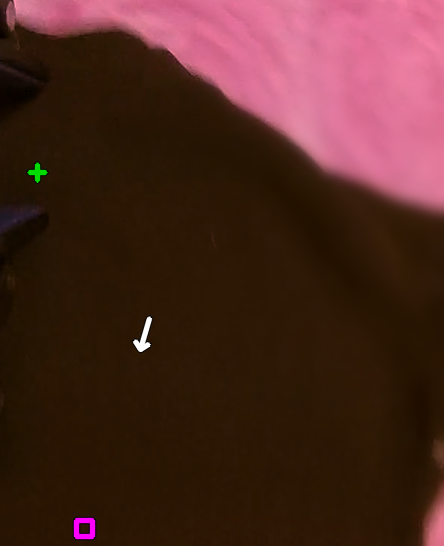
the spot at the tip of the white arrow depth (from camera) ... 16.7 cm.
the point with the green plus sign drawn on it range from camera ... 14.9 cm.
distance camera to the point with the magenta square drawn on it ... 16.5 cm.
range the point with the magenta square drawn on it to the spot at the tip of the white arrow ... 6.5 cm.
